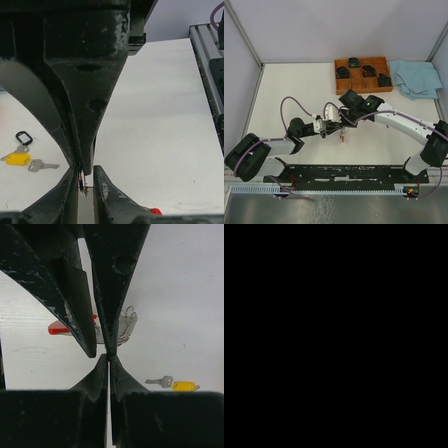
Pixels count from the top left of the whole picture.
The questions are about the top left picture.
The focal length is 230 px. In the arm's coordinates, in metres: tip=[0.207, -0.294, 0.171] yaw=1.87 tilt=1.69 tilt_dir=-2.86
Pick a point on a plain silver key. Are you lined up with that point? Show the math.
Plain silver key: pixel (42, 166)
Where the gripper would land if it went straight down: (85, 169)
Gap right in the picture ≈ -0.111 m
Gap up in the picture ≈ 0.147 m
Picture right, in the arm's axes = (cos(yaw), sin(yaw)) = (cos(1.87), sin(1.87)) = (-0.295, 0.956)
Picture up, in the arm's axes = (-sin(yaw), cos(yaw)) = (-0.956, -0.295)
Move = gap right * picture right + gap up * picture up = -0.111 * (-0.295, 0.956) + 0.147 * (-0.956, -0.295) = (-0.108, -0.149) m
New position = tip + move = (0.207, -0.294) + (-0.108, -0.149) = (0.099, -0.443) m
Distance to move = sqrt((-0.108)^2 + (-0.149)^2) = 0.184 m
Lined up (within 0.02 m)? 0.184 >= 0.02, so no
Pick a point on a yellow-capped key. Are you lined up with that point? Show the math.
Yellow-capped key: pixel (18, 159)
Where the gripper would land if it went straight down: (85, 169)
Gap right in the picture ≈ -0.154 m
Gap up in the picture ≈ 0.168 m
Picture right, in the arm's axes = (cos(yaw), sin(yaw)) = (cos(1.87), sin(1.87)) = (-0.295, 0.956)
Picture up, in the arm's axes = (-sin(yaw), cos(yaw)) = (-0.956, -0.295)
Move = gap right * picture right + gap up * picture up = -0.154 * (-0.295, 0.956) + 0.168 * (-0.956, -0.295) = (-0.115, -0.197) m
New position = tip + move = (0.207, -0.294) + (-0.115, -0.197) = (0.092, -0.491) m
Distance to move = sqrt((-0.115)^2 + (-0.197)^2) = 0.228 m
Lined up (within 0.02 m)? 0.228 >= 0.02, so no
